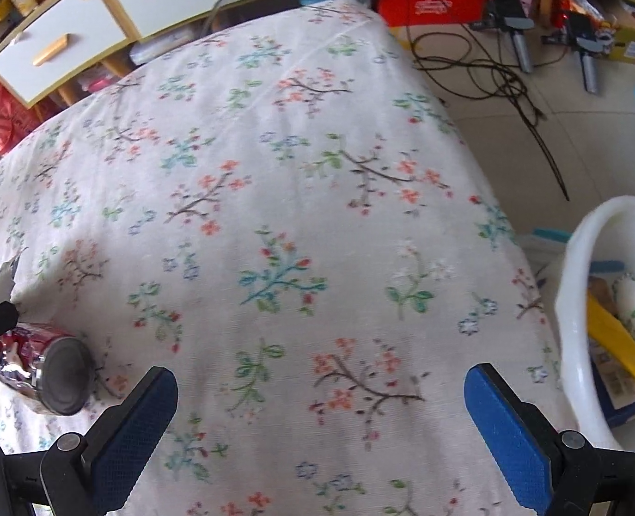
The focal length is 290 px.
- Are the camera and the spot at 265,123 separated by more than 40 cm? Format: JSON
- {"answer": false}
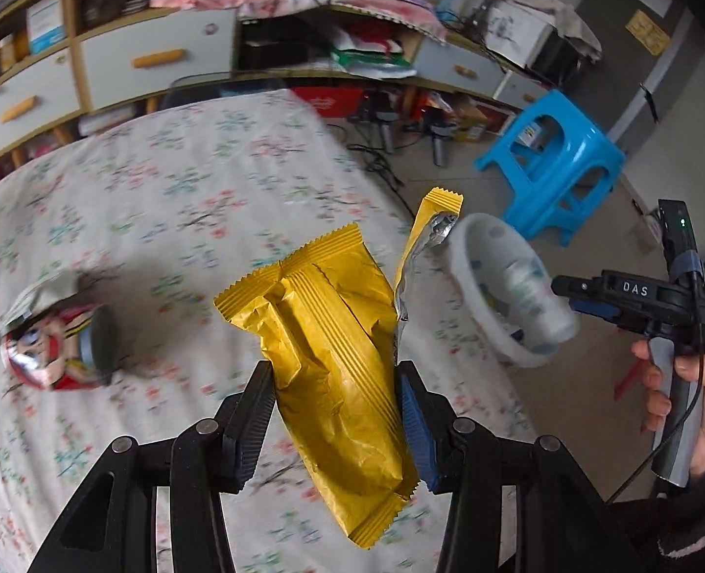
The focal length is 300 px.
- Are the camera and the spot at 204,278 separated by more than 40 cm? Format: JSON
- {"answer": false}
